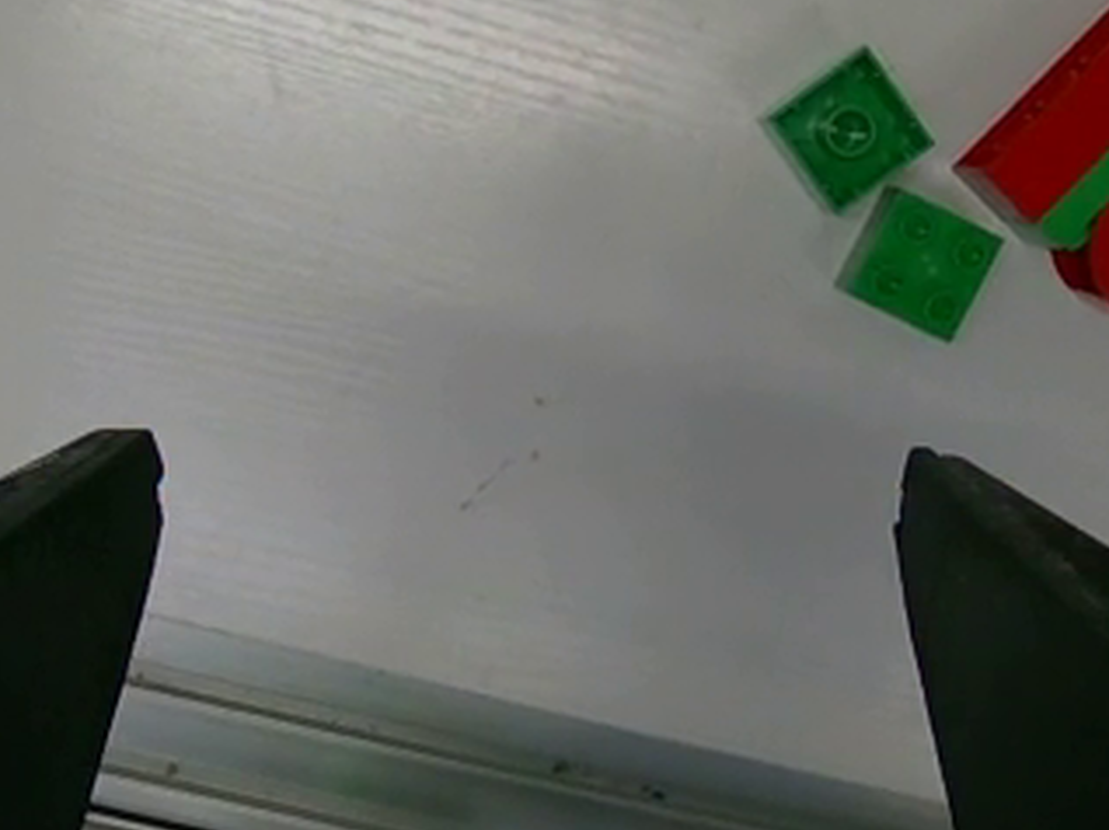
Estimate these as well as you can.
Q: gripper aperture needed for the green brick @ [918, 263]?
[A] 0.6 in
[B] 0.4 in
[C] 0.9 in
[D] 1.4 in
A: [D] 1.4 in
